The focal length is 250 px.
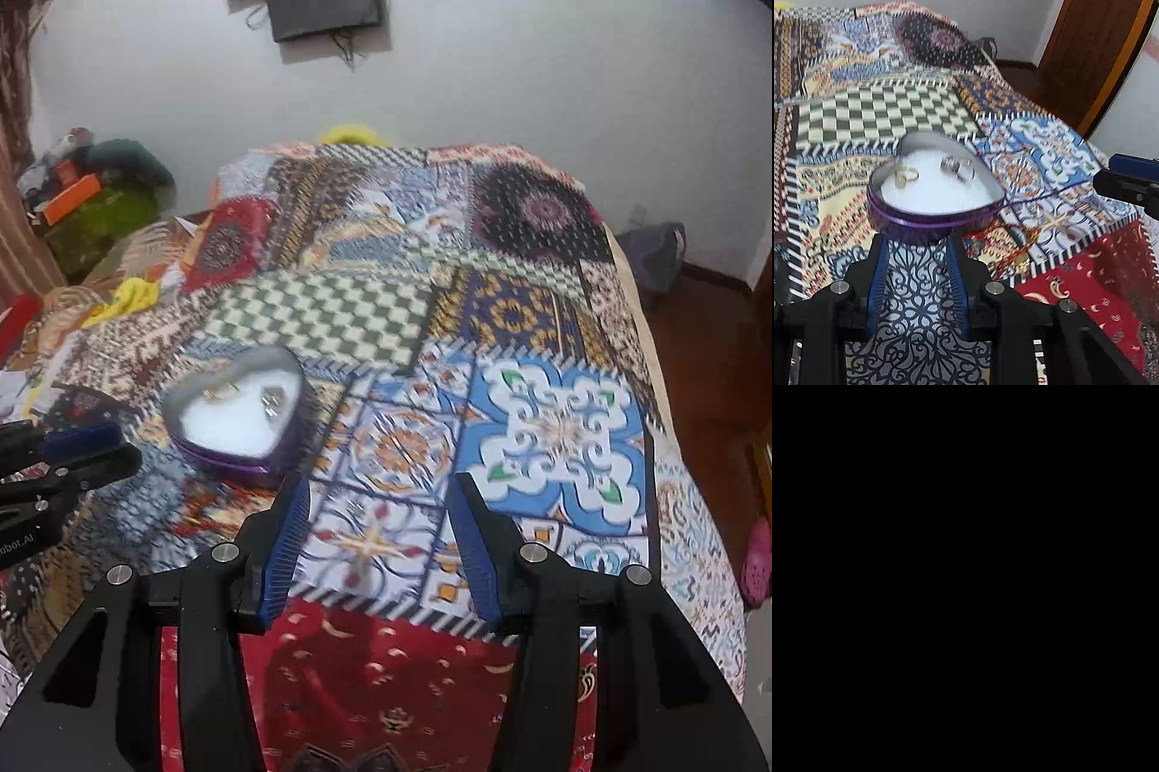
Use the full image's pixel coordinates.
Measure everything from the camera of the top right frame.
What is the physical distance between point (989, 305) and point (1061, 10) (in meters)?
2.286

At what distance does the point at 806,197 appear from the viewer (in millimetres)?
172

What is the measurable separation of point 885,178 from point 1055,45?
7.150ft

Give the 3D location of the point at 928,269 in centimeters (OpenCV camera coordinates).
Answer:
(-2.4, 5.2, 15.9)

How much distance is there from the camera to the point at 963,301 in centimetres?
7.7

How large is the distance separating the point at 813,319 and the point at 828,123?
0.703 ft

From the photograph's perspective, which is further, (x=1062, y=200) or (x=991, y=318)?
(x=1062, y=200)

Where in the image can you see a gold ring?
[906, 175]

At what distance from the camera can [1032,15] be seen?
1.608 metres

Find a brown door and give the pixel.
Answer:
[1114,13]

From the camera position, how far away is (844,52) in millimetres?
412

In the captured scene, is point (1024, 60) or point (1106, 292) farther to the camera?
point (1024, 60)

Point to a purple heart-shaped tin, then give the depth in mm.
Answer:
[913, 222], 154 mm

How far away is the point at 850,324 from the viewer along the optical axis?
0.063 m

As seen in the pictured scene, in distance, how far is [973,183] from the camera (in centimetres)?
19.8

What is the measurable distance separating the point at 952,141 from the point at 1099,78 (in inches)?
73.07

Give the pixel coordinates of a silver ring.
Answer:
[958, 166]

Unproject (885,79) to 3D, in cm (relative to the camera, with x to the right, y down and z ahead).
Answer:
(-10.3, -15.0, 28.9)

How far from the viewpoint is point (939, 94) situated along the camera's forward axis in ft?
1.005

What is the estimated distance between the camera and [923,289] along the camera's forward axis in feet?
0.483
